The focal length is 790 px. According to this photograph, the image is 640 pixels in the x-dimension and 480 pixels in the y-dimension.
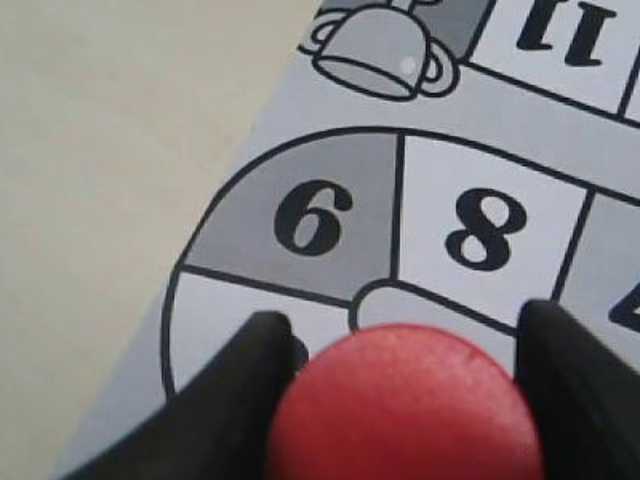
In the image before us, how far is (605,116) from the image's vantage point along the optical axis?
21.7 cm

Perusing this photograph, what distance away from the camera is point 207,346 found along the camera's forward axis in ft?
0.670

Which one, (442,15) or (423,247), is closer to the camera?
(423,247)

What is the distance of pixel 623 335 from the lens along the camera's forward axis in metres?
0.195

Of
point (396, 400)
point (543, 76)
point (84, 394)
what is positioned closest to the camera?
point (396, 400)

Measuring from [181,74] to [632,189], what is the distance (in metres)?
0.133

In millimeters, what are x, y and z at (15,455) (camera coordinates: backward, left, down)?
(-200, 72, 51)

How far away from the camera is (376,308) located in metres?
0.204

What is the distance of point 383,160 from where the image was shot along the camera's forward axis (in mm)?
218

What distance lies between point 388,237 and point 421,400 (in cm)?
11.5

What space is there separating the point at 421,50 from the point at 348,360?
151 mm

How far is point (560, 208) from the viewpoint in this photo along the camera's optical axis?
0.208 m

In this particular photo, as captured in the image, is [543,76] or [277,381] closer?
[277,381]

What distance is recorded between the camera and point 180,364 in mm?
203

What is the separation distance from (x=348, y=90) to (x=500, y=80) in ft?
0.146

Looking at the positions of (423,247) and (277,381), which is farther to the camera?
(423,247)

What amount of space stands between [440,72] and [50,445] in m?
0.142

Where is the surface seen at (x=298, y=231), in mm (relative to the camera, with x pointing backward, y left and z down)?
(-213, 6, -2)

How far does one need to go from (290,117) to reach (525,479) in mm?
148

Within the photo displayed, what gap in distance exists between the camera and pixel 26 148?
0.230 metres

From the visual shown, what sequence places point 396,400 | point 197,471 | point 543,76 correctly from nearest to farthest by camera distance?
point 197,471 → point 396,400 → point 543,76

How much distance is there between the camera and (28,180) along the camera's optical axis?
226 millimetres

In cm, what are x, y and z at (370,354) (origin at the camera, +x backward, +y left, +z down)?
(-10.0, -0.6, 1.4)
